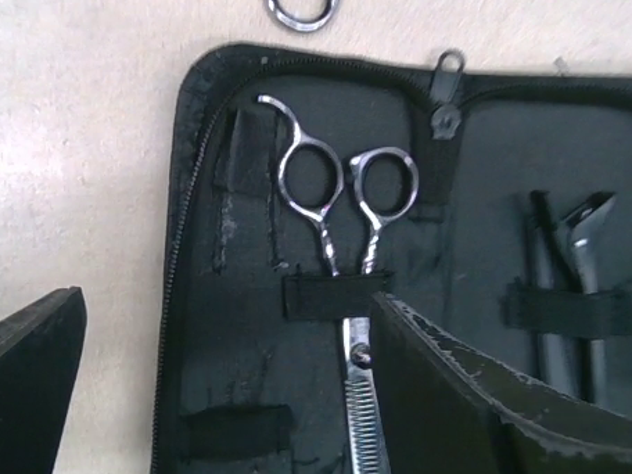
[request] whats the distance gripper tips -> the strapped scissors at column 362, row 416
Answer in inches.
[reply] Around 3.9 in, I'd say.
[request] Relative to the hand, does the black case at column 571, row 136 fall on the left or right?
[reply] Right.
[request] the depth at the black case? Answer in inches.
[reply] 9.0 in, roughly.
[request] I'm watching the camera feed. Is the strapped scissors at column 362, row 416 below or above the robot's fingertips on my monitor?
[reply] The strapped scissors at column 362, row 416 appears below the robot's fingertips in the 2D image.
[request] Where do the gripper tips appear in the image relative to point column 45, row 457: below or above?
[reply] In the image, the gripper tips are above point column 45, row 457.
